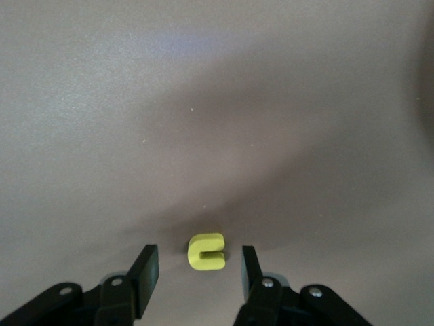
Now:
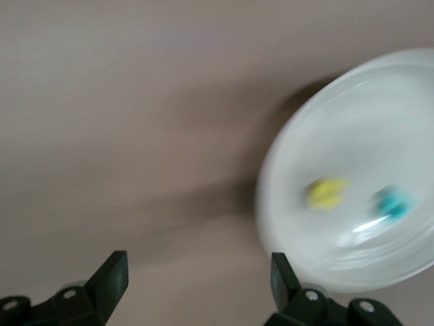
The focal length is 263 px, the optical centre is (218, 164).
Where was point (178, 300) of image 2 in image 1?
[346, 271]
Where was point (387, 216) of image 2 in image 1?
out of view
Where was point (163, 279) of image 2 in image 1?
[324, 244]
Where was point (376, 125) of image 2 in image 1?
out of view
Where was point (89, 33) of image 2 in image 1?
out of view
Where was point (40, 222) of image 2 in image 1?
[159, 191]
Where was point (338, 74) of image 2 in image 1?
out of view
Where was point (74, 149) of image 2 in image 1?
[193, 74]
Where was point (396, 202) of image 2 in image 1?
out of view
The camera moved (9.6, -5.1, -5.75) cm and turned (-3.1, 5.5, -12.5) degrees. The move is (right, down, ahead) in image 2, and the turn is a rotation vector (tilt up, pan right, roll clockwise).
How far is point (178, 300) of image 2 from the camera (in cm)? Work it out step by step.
In image 1: (346, 271)
Lens distortion: small
Without the rotation = (346, 271) rotated by (3.1, -5.5, 12.5) degrees = (291, 272)
Disparity in x = 291 - 178 = 113 px
Pixels from centre = 291 - 218 = 73 px
Depth = (focal length * move right - pixels from centre * move ahead) / disparity = (263 * 9.6 - 73 * (-5.75)) / 113 = (2524.8 - (-419.75)) / 113 = 2944.55 / 113 = 26.1 cm
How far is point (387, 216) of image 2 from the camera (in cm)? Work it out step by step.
In image 1: out of view, so can't triangulate
Depth by eye ≈ 23.5 cm
